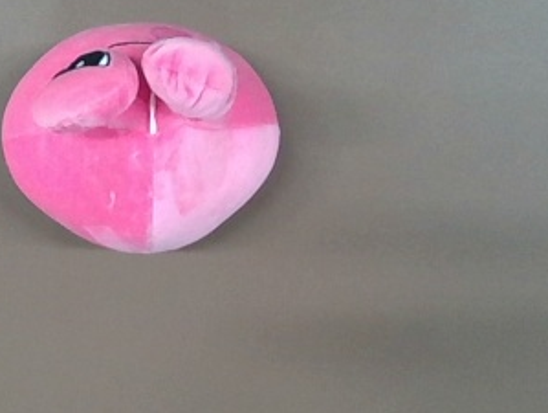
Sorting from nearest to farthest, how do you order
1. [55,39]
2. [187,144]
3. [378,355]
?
[187,144] < [55,39] < [378,355]

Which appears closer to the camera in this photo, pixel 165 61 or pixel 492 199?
pixel 165 61

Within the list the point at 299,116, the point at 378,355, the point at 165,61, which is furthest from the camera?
the point at 378,355

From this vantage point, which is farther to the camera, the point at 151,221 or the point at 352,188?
the point at 352,188

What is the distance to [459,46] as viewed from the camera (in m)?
0.572

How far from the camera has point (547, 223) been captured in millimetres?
609

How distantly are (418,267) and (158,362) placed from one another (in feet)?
0.749

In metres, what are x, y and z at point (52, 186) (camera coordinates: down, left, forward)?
(-0.013, 0.142, 0.441)

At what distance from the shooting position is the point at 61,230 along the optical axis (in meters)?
0.556

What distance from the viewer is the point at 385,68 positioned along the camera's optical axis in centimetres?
56.8

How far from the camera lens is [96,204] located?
43.9cm

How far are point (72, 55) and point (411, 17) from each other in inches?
10.45

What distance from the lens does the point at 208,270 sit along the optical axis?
1.900 ft

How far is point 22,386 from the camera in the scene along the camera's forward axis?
57.7 centimetres

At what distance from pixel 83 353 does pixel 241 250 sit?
159mm

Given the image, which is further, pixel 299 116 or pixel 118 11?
pixel 299 116

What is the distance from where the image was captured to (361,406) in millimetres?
620

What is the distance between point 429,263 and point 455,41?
6.87 inches

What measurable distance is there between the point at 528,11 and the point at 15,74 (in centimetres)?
39.2

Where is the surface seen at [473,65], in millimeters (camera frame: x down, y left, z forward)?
(-107, -149, 577)

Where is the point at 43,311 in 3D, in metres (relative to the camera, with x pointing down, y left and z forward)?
(0.087, 0.192, 0.567)

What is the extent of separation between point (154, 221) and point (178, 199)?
0.021m

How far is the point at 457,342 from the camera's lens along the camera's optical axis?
2.033 ft
